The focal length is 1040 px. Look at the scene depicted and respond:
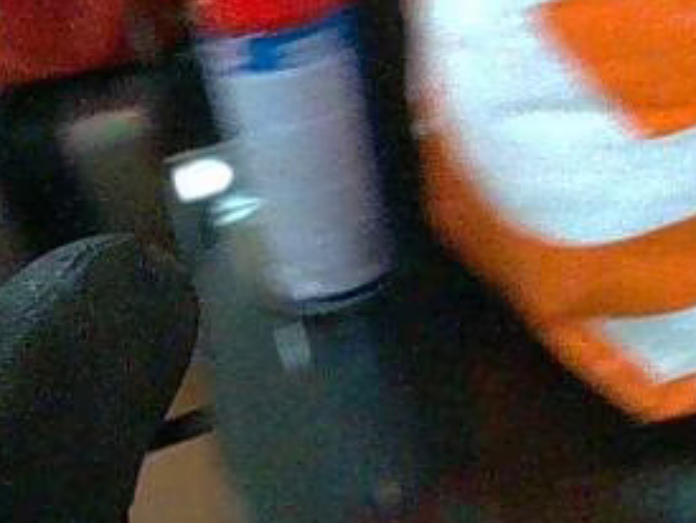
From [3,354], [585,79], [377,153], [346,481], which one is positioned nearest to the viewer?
[3,354]

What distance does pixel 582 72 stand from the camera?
321mm

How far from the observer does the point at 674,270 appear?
1.136ft

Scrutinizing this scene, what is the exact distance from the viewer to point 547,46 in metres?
0.322

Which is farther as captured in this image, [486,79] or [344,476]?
[344,476]

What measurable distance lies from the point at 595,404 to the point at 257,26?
0.199 metres

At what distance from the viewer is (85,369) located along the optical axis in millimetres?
82

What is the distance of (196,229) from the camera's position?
0.574 metres

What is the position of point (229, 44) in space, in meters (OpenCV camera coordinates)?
(-0.047, -0.088, 0.420)

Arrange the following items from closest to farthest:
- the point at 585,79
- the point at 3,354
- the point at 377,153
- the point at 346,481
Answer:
the point at 3,354, the point at 585,79, the point at 346,481, the point at 377,153

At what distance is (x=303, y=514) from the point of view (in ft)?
1.274

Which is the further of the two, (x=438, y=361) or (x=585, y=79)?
(x=438, y=361)

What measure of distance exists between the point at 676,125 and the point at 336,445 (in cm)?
18.3

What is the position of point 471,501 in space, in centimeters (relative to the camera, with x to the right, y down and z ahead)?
(4.5, 8.7, 37.4)

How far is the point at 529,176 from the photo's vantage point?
350mm

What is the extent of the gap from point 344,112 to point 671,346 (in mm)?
168

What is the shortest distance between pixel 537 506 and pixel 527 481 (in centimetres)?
1.2

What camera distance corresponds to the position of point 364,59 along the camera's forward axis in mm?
436

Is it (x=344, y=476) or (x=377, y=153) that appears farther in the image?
(x=377, y=153)

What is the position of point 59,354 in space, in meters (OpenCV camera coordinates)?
(-0.021, 0.007, 0.079)

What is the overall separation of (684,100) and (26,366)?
27.9 cm

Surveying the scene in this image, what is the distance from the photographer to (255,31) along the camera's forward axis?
0.413 m

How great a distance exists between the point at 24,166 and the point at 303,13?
0.627m
